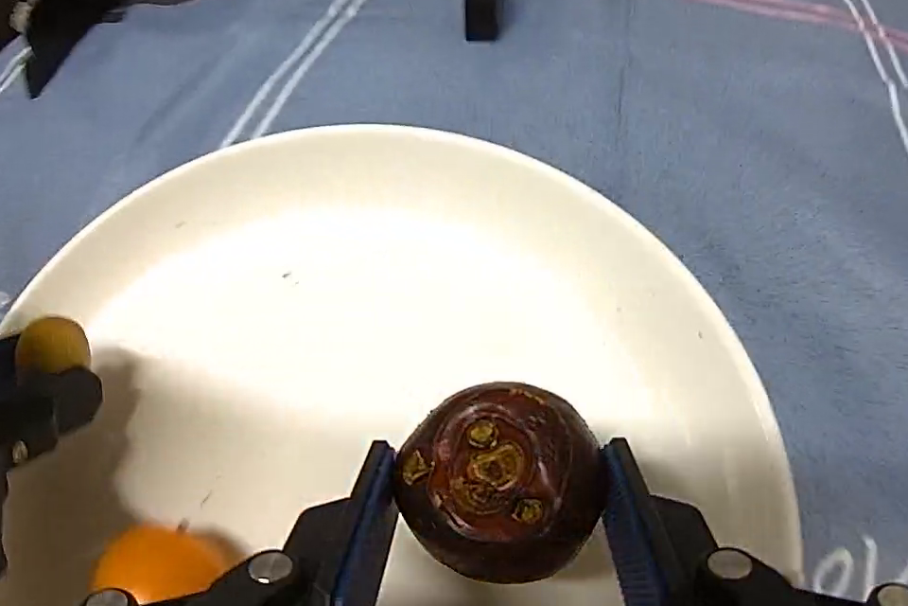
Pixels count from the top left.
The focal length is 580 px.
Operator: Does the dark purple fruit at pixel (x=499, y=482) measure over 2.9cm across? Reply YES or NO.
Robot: YES
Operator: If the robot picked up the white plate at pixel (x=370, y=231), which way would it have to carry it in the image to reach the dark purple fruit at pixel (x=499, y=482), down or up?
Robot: down
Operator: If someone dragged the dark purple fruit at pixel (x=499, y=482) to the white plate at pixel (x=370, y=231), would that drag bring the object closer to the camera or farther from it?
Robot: farther
